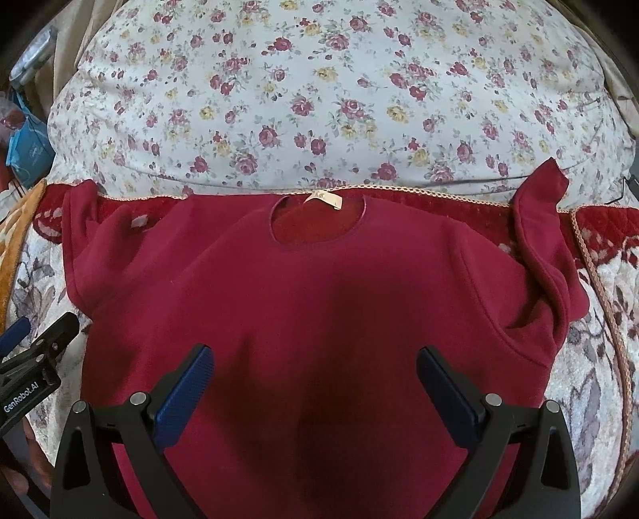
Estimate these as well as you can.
Q: From where this photo was taken, how far away is the spot at [106, 291]? I need it in centimeters.
A: around 16.5 centimetres
Q: Work out how far the spot at [495, 270] is from the camera's viewpoint. I need it in centimeters.
A: around 17.6 centimetres
Q: Need to know the nearer one: the spot at [235, 442] or the spot at [142, 406].
A: the spot at [142, 406]
Q: Find which of the spot at [390, 304] and the spot at [163, 251] lies farther from the camera.
A: the spot at [163, 251]
Q: Now find how far the spot at [235, 442] is from the spot at [142, 406]. I need it in centimeters.
A: around 7.1 centimetres
